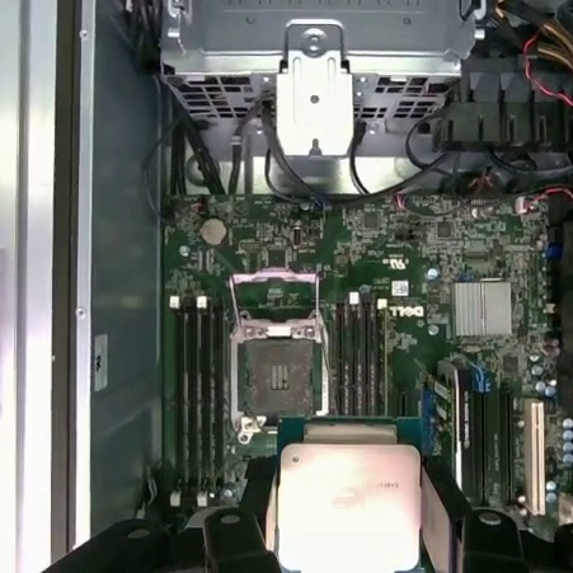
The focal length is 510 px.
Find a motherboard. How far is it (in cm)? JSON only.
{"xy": [394, 306], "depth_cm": 39.6}
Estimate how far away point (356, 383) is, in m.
0.391
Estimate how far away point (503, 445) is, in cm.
39.1
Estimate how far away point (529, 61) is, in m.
0.314
